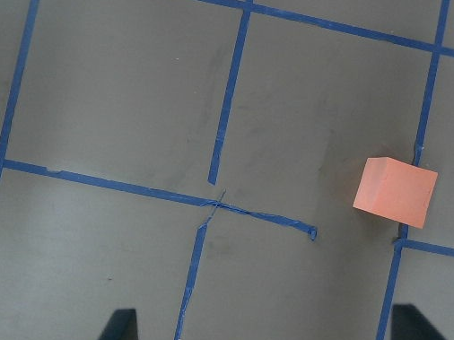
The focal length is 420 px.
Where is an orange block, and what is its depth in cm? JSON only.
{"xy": [395, 189], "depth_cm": 44.0}
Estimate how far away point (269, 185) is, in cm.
49.3
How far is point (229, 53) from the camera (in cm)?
49.1
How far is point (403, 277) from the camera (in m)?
0.502
